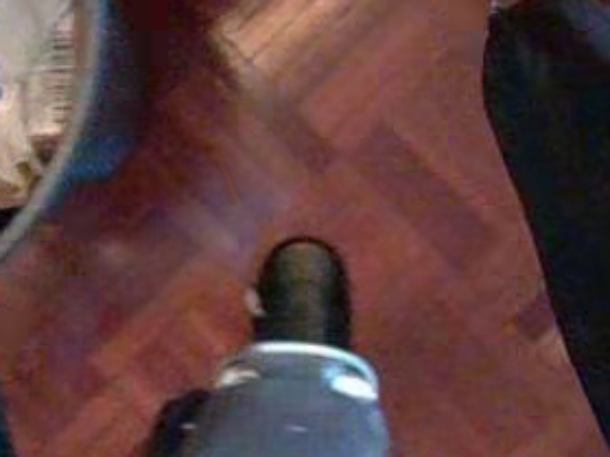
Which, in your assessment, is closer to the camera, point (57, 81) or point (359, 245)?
point (57, 81)

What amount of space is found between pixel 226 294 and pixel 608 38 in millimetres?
590

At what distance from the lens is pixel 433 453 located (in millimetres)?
669

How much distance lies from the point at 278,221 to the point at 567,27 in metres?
0.57

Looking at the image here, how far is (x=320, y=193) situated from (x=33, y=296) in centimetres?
23.3

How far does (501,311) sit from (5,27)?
394 millimetres

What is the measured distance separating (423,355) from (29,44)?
359 mm

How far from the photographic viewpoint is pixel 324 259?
64.5 centimetres

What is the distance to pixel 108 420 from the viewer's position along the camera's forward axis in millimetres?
678

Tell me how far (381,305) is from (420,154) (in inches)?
4.48

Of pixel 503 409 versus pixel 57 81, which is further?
pixel 503 409

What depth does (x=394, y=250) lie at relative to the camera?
65.2cm

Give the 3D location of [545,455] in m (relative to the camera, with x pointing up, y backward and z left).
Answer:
(-0.163, -0.665, -0.172)

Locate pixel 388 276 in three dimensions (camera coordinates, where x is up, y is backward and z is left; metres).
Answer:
(-0.034, -0.655, -0.059)

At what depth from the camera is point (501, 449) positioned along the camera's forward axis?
0.67m

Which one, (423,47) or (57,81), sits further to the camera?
(423,47)

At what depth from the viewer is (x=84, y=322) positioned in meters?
0.67

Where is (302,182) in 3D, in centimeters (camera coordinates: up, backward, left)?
(3.4, -64.9, 0.3)

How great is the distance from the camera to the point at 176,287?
0.66 meters

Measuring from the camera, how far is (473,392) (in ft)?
2.17

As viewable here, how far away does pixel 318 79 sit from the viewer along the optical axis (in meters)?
0.64
